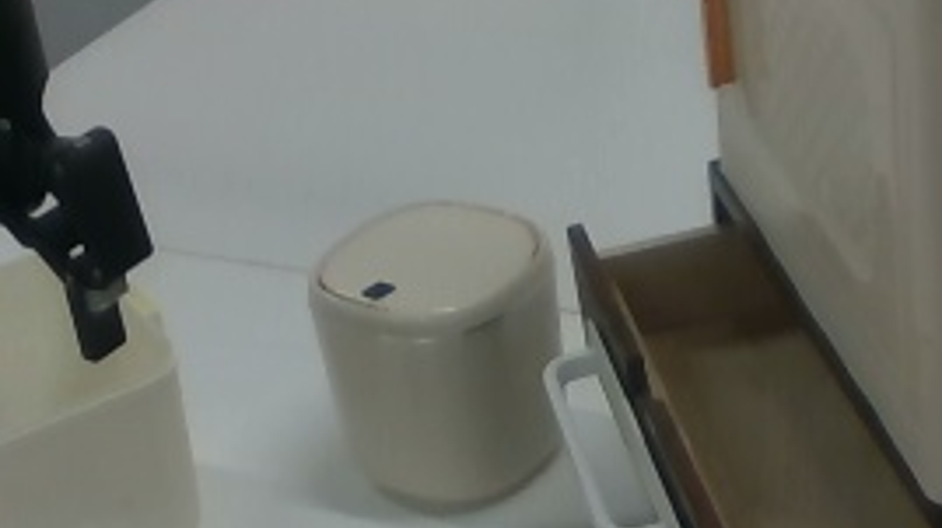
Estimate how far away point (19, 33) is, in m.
0.848
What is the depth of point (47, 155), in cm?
86.0
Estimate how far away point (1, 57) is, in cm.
84.2
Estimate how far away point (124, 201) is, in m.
0.868
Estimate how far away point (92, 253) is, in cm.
86.4
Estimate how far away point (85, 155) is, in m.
0.849
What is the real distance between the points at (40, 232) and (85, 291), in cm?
3.2
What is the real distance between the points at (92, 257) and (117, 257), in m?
0.011
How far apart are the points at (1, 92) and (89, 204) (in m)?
0.056
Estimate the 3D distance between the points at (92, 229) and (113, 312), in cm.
5.3
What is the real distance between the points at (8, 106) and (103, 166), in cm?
4.4
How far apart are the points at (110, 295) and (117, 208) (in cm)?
4.7
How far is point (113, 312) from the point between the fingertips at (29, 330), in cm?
6.0
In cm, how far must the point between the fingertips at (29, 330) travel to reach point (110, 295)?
6.1
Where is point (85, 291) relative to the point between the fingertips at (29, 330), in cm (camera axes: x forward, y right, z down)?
-4.9, 3.4, -1.4
